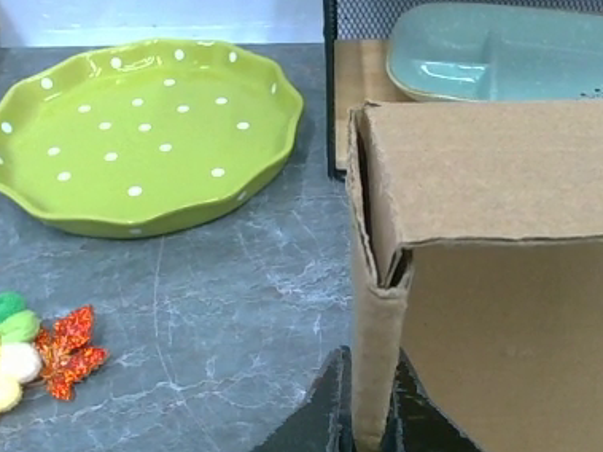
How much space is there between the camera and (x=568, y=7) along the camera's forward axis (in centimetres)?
50.6

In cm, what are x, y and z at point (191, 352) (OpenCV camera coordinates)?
(-5.2, 6.1, 30.1)

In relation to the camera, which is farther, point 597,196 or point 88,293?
point 88,293

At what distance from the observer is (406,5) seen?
19.96 inches

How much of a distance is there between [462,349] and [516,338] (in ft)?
0.047

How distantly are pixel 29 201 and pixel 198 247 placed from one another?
0.318ft

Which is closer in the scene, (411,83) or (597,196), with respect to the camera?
(597,196)

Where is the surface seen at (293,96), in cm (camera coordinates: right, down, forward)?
(-0.4, -8.3, 41.8)

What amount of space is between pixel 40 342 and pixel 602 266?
0.252 meters

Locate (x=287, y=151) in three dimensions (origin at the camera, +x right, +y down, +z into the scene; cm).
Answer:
(-0.7, -4.3, 37.6)

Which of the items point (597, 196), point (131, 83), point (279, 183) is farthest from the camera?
point (131, 83)

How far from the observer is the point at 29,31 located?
555mm

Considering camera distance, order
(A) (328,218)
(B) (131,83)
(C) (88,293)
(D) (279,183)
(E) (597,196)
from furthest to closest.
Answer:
1. (B) (131,83)
2. (D) (279,183)
3. (A) (328,218)
4. (C) (88,293)
5. (E) (597,196)

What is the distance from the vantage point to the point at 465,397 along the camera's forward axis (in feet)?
0.535

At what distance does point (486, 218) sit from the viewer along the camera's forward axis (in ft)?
0.291

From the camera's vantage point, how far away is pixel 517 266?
147mm

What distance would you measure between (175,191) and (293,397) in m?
0.152

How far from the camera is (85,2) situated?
539 mm

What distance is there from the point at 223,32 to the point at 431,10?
0.176 m

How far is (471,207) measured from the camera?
0.091 meters

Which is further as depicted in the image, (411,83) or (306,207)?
(411,83)

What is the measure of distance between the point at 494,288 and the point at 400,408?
57mm

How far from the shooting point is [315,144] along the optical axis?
16.48 inches
